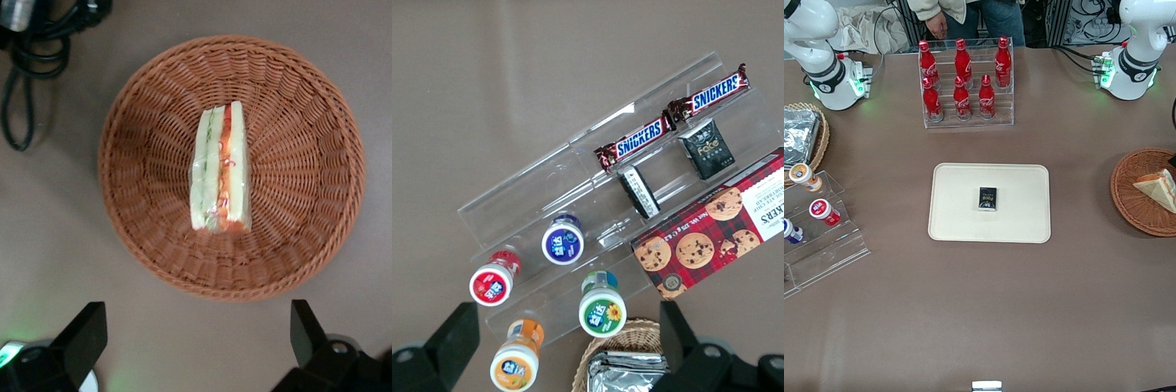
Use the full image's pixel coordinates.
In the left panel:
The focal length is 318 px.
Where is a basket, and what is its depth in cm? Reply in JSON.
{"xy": [319, 107], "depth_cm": 33.1}
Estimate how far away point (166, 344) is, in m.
0.468
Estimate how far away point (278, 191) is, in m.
0.380
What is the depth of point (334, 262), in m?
0.412
